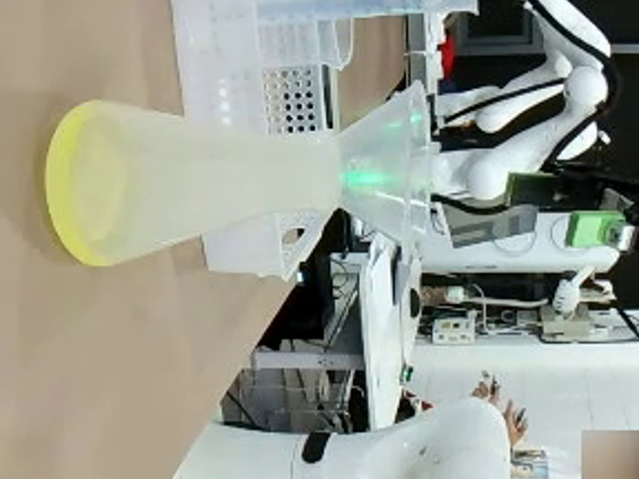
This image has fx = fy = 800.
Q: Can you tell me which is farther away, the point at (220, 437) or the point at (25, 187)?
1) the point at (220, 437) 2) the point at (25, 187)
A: 1)
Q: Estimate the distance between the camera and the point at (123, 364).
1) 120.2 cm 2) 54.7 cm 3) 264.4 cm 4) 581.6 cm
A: 2)
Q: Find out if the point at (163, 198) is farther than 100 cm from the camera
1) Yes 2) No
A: 2)
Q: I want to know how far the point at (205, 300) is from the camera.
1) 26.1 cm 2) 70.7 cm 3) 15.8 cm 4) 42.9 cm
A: 2)
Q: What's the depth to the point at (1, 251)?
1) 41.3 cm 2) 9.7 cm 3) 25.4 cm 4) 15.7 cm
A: 1)
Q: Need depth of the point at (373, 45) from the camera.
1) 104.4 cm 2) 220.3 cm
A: 2)
